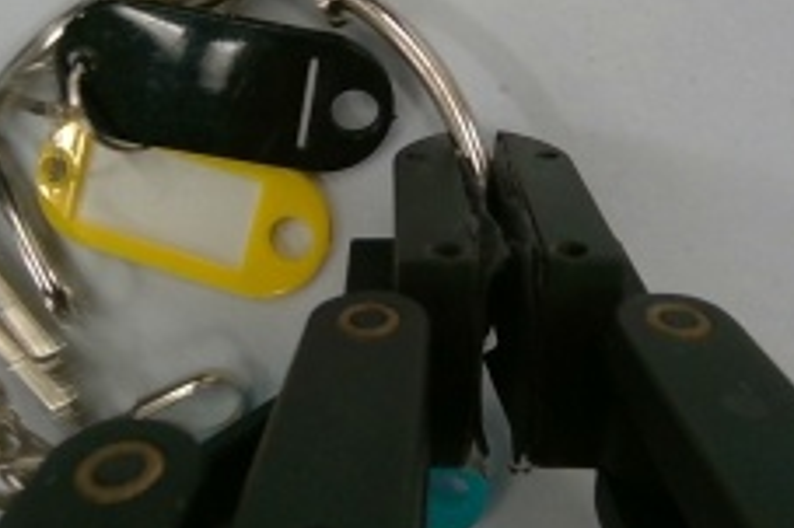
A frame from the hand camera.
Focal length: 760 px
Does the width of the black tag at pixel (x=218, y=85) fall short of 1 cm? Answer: No.
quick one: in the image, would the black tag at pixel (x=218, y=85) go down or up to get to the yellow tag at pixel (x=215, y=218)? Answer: Down.
